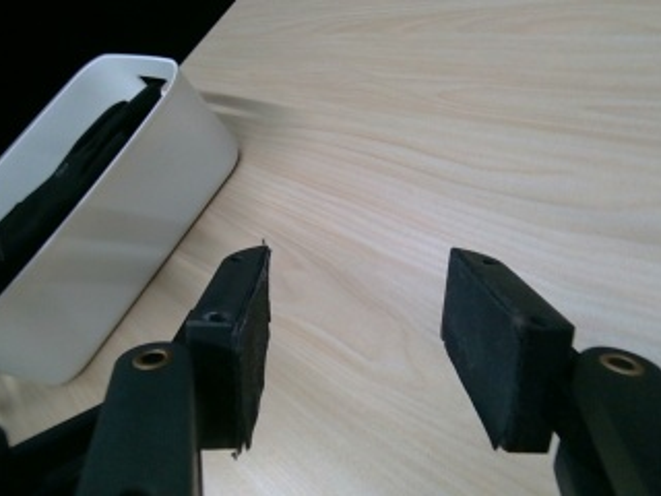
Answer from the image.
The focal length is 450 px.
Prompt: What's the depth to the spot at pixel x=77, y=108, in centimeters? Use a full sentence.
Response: By my estimate, the spot at pixel x=77, y=108 is 45.6 centimeters from the camera.

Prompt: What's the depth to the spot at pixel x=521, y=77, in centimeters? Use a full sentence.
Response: By my estimate, the spot at pixel x=521, y=77 is 30.4 centimeters from the camera.

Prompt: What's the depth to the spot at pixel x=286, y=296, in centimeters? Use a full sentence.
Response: By my estimate, the spot at pixel x=286, y=296 is 30.2 centimeters from the camera.

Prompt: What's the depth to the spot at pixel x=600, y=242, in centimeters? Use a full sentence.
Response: By my estimate, the spot at pixel x=600, y=242 is 22.7 centimeters from the camera.

